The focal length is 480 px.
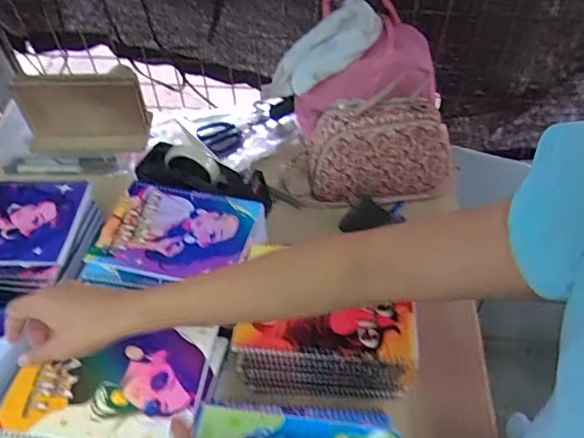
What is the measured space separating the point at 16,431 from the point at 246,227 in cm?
34.5

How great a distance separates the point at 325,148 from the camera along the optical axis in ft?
2.43

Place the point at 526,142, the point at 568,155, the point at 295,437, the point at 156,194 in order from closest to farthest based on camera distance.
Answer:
the point at 568,155, the point at 295,437, the point at 156,194, the point at 526,142

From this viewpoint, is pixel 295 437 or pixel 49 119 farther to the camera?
pixel 49 119

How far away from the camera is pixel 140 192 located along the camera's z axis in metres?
0.70

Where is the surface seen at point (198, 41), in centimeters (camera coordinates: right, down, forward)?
(-18.2, -34.3, 94.1)

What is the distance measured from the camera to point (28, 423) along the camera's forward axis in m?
0.48

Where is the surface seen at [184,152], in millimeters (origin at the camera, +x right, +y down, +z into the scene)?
(-167, -104, 749)

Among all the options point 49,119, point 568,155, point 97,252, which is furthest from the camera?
point 49,119

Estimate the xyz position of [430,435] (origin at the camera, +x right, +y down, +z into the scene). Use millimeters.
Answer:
(168, 262, 569)

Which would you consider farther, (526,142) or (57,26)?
(526,142)

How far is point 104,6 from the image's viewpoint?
897mm

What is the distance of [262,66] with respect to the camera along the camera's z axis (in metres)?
0.99

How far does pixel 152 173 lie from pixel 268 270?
0.43 metres

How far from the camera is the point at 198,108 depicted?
1.04 meters

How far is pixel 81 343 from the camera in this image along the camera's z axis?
1.336 feet

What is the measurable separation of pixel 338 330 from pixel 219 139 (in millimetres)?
538

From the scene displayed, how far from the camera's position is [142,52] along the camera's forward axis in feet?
3.19

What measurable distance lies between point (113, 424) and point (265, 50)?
0.73 meters

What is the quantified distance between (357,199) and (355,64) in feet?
0.78

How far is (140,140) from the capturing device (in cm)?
85.6

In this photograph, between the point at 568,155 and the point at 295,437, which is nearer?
the point at 568,155

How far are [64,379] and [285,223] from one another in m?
0.43
